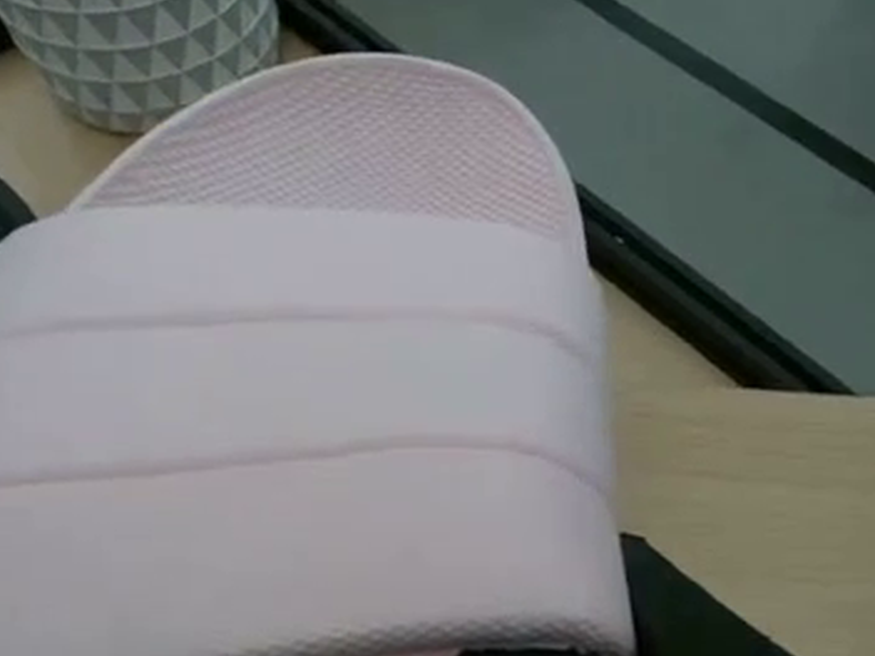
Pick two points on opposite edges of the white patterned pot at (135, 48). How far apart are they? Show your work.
True size ≈ 11.4 cm
Edge pixels: (31, 58), (274, 58)
Apparent size = 274 - 31 = 243 px
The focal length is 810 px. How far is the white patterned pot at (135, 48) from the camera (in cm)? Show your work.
Distance = focal length × true size / apparent size = 810 × 11.4 / 243 = 38.0 cm
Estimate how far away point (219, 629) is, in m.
0.079
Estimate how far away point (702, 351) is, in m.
0.349
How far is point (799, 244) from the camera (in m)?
1.510
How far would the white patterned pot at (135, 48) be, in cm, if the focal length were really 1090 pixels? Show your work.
Distance = focal length × true size / apparent size = 1090 × 11.4 / 243 = 51.1 cm
